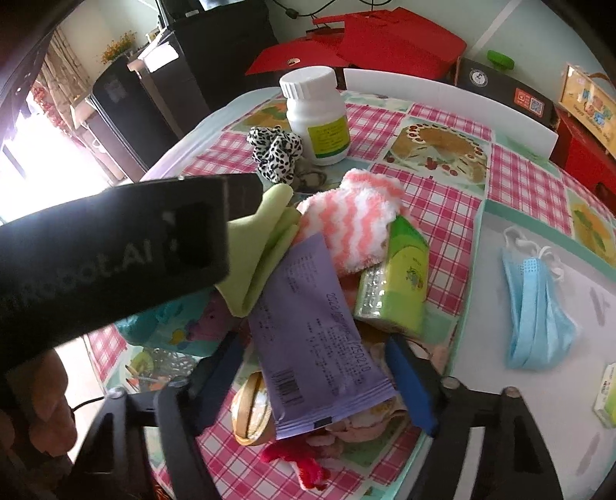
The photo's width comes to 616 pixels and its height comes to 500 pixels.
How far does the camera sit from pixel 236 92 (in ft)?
1.688

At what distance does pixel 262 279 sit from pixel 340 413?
3.06 inches

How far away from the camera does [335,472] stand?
0.109 meters

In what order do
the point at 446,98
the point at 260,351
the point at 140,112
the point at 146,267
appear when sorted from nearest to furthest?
the point at 146,267 < the point at 260,351 < the point at 446,98 < the point at 140,112

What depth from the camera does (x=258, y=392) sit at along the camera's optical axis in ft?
0.396

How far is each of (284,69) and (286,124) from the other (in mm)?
277

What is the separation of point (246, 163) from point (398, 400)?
11.16 inches

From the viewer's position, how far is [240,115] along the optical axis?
33.5cm

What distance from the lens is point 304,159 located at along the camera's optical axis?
0.760 feet

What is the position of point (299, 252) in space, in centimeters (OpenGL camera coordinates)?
(-0.7, 1.1, -13.6)

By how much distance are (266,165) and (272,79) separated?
0.523 metres

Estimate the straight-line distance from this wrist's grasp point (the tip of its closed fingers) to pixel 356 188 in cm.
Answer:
9.9

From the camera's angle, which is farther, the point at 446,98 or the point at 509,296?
the point at 446,98

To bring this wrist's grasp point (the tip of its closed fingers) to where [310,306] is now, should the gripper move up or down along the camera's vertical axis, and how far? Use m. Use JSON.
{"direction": "up", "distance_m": 0.018}

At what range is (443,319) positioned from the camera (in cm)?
14.0

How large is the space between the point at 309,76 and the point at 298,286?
17.4 centimetres

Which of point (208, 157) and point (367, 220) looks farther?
point (208, 157)

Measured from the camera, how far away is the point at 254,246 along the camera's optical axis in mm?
116

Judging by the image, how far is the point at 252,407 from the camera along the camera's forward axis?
0.376ft

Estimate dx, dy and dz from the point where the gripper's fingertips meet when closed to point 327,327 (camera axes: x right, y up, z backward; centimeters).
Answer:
(0.7, 0.8, 1.3)

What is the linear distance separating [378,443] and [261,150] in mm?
275

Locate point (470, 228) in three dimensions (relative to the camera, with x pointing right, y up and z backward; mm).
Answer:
(135, 37, -167)

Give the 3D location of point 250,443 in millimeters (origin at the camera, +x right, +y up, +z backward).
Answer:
(-34, -94, -101)

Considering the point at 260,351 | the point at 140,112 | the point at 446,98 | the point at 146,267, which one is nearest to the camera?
the point at 146,267

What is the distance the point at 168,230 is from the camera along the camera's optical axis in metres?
0.036

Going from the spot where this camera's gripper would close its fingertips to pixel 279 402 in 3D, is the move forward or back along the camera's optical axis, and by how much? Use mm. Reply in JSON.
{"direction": "back", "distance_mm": 31}
